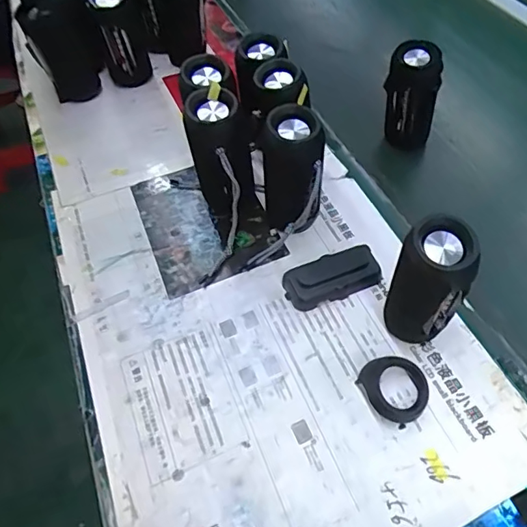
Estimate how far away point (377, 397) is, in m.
0.47
